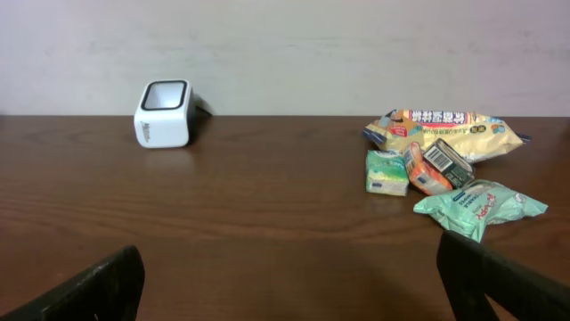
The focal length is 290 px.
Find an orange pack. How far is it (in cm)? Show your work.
Pixel: (426, 177)
Edge pixels: (411, 182), (431, 166)
Apparent size = √((431 - 411)² + (182 - 166)²) = 26 px
True size ≈ 3.4 cm
Depth = focal length × true size / apparent size = 290 × 3.4 / 26 = 37.9 cm
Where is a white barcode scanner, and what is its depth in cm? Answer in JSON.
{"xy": [165, 110], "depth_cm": 47.8}
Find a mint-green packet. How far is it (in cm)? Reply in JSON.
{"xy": [474, 206], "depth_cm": 31.4}
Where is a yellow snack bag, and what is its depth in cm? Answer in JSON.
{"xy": [477, 134], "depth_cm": 40.5}
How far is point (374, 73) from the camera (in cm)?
55.5
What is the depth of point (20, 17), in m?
0.546
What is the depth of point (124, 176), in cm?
43.5
